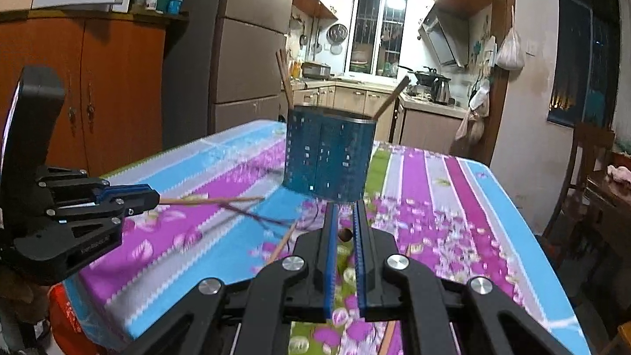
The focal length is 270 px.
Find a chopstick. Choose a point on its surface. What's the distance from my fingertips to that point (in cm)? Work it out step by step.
Where the fingertips would meet: pixel (348, 220), depth ≈ 12.9 cm
Chopstick: pixel (403, 83), depth ≈ 39.8 cm
Forward = object depth - fingertip depth = 39.8 - 12.9 = 26.9 cm
Right of the fingertips ≈ 8.8 cm
Down from the fingertips ≈ -13.4 cm
Distance = sqrt(forward^2 + right^2 + down^2) = sqrt(26.9^2 + 8.8^2 + (-13.4)^2) = 31.3 cm
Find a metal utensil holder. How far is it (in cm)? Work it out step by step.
Location: (328, 142)
Opposite edges: (286, 146), (369, 161)
Size in pixels = sqrt((369 - 286)^2 + (161 - 146)^2) = 84 px
Actual size ≈ 14.1 cm
Depth = focal length * actual size / size in pixels = 270 * 14.1 / 84 = 45.3 cm
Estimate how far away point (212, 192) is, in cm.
40.1
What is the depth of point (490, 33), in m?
1.546
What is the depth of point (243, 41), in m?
1.040
